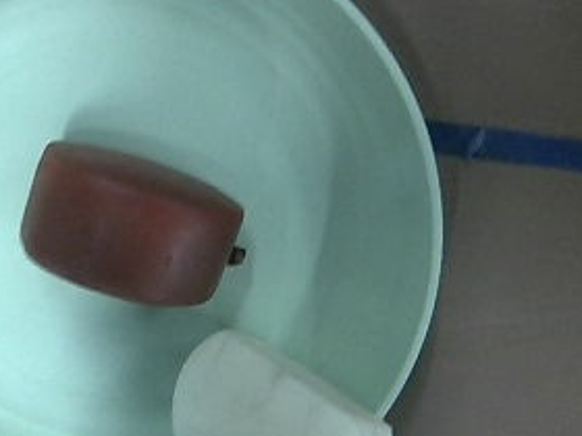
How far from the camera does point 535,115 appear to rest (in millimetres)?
304

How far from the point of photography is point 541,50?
300mm

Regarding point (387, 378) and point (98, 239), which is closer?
point (98, 239)

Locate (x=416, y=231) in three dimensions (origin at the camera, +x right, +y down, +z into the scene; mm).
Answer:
(36, 4, 286)

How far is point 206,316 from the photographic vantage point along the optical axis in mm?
308

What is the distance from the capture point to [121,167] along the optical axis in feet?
0.864

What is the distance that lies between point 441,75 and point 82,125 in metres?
0.110

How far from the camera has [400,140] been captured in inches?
11.06

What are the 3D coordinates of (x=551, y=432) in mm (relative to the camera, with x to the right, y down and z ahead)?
(83, 69, 327)

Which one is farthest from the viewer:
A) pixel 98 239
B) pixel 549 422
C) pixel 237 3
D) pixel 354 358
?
pixel 549 422

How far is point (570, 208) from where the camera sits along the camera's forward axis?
0.312 m

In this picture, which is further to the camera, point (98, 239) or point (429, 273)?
point (429, 273)

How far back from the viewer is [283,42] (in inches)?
11.17

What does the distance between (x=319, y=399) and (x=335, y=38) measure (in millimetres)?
101

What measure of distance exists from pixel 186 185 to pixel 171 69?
1.55 inches

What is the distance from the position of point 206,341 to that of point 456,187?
91 millimetres

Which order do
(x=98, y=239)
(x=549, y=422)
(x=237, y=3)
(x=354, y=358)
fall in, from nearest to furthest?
(x=98, y=239) → (x=237, y=3) → (x=354, y=358) → (x=549, y=422)

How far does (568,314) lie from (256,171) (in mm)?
109

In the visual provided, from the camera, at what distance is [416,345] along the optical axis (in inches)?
11.33

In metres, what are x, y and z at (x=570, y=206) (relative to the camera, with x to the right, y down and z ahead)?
(0.085, -0.004, 0.311)

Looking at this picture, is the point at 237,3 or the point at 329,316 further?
the point at 329,316

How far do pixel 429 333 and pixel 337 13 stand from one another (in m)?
0.110

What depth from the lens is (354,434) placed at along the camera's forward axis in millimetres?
263
